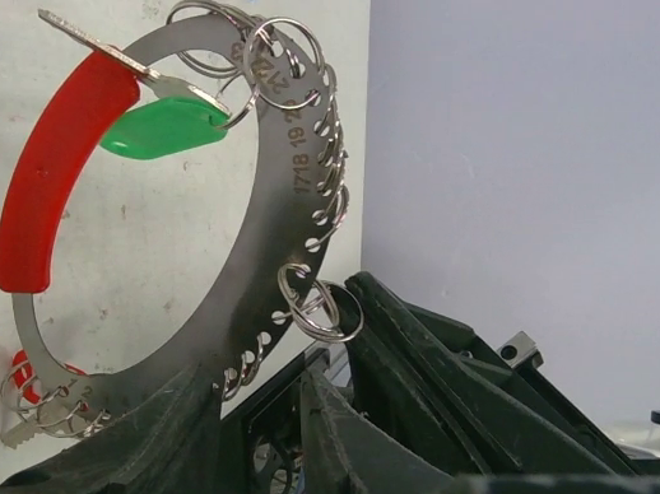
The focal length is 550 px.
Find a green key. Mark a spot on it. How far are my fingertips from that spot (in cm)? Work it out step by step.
Where the fingertips would meet: pixel (255, 375), depth ≈ 14.9 cm
Green key: pixel (171, 126), depth ≈ 15.7 cm
Forward = object depth - fingertip depth = 15.7 - 14.9 = 0.8 cm
Right of the fingertips ≈ -2.4 cm
Down from the fingertips ≈ -7.0 cm
Distance = √(forward² + right² + down²) = √(0.8² + (-2.4)² + (-7.0)²) = 7.4 cm
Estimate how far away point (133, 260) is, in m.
0.284
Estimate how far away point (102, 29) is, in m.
0.246
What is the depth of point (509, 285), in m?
0.690
